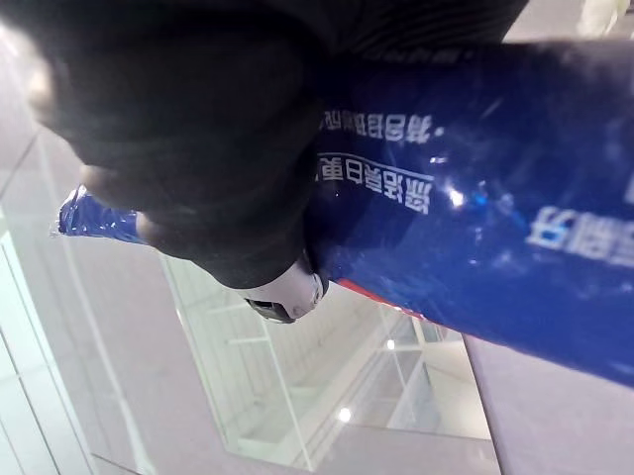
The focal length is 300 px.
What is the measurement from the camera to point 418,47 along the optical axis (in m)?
0.064

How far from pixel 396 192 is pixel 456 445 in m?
0.489

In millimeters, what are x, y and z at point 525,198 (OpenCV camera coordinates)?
(43, -10, 59)

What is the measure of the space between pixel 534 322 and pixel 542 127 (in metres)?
0.042

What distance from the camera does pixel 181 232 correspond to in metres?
0.074

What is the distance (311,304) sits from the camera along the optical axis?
0.368 ft

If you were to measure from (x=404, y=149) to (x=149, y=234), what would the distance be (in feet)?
0.224

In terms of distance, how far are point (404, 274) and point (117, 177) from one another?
0.075 metres

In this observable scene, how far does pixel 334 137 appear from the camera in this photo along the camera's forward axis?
0.084m

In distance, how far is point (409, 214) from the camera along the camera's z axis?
3.16 inches

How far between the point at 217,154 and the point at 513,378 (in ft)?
1.411

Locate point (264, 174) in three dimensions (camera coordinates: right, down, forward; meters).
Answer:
(-0.010, -0.016, 0.066)

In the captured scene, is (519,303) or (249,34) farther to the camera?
(519,303)

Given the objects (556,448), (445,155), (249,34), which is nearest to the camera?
(249,34)

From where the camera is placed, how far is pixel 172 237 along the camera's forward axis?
7.6 centimetres

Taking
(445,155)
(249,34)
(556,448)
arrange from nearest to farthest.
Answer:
1. (249,34)
2. (445,155)
3. (556,448)

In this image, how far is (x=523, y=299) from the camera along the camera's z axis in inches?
2.64

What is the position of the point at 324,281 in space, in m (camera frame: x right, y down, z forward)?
(0.006, 0.013, 0.112)

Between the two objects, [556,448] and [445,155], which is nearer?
[445,155]

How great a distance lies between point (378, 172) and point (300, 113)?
0.096 feet

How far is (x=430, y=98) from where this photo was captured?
2.56 inches

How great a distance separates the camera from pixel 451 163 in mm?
67
